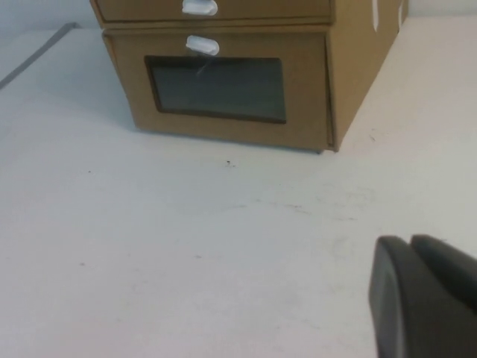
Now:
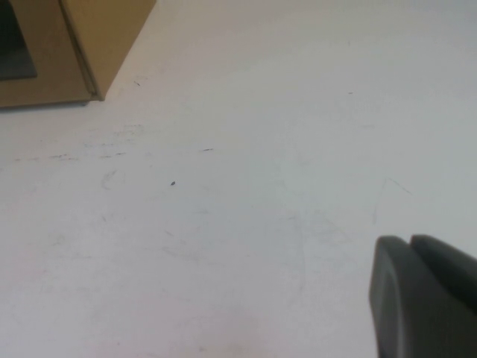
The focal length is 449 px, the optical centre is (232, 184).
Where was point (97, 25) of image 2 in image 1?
[349, 82]
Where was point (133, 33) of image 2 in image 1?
[374, 77]
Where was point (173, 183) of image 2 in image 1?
hidden
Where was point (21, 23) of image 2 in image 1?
[286, 80]
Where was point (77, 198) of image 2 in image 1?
[309, 258]
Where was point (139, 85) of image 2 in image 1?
[374, 140]
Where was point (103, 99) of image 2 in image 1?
[337, 150]
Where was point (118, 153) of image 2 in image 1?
[349, 218]
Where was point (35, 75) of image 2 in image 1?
[284, 122]
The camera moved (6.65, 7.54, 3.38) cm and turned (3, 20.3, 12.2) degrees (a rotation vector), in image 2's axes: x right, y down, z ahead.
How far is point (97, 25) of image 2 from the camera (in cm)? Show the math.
Same point in image 1: (349, 82)
Lens distortion: small
Without the rotation = (349, 82) rotated by (-3, -20.3, -12.2) degrees = (167, 103)
Shift in y = 103 - 25 = 78 px
Pixels from centre = 103 - 184 = -81 px
Depth = (focal length × move down - pixels from centre × move ahead) / shift = (449 × 7.54 - (-81) × 3.38) / 78 = (3385.46 - (-273.78)) / 78 = 3659.24 / 78 = 46.9 cm
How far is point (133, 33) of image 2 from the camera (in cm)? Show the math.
Same point in image 1: (374, 77)
Lens distortion: small
Without the rotation = (374, 77) rotated by (-3, -20.3, -12.2) degrees = (189, 95)
Shift in y = 95 - 33 = 62 px
Pixels from centre = 95 - 184 = -89 px
Depth = (focal length × move down - pixels from centre × move ahead) / shift = (449 × 7.54 - (-89) × 3.38) / 62 = (3385.46 - (-300.82)) / 62 = 3686.28 / 62 = 59.5 cm
